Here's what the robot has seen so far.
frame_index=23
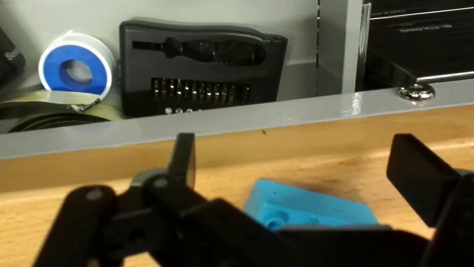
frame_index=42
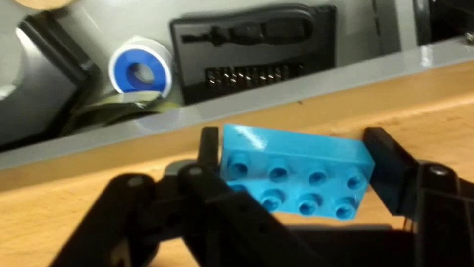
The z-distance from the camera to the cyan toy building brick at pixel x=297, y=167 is 15.1 centimetres.
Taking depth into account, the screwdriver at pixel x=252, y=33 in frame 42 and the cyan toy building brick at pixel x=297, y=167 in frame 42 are 16.2 centimetres apart.
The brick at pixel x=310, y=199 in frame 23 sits 18.4 centimetres from the camera.
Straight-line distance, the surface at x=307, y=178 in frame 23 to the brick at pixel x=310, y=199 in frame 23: 1.1 centimetres.
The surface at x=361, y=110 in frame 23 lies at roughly 22.7 centimetres from the camera.
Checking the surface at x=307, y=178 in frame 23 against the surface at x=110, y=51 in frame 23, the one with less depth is the surface at x=307, y=178 in frame 23.
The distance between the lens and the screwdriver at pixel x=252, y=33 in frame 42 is 28.3 centimetres.
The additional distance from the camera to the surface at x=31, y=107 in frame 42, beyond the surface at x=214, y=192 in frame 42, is 19.8 centimetres.
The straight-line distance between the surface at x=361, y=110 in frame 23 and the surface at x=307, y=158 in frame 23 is 6.5 centimetres.
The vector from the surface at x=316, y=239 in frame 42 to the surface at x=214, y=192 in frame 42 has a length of 3.1 centimetres.
